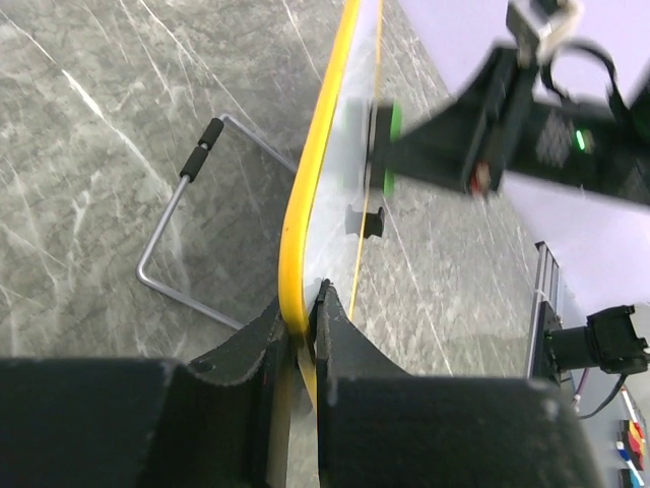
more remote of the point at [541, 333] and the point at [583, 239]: The point at [583, 239].
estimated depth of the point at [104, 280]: 21 cm.
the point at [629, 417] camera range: 87 cm.
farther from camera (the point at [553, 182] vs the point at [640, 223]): The point at [640, 223].
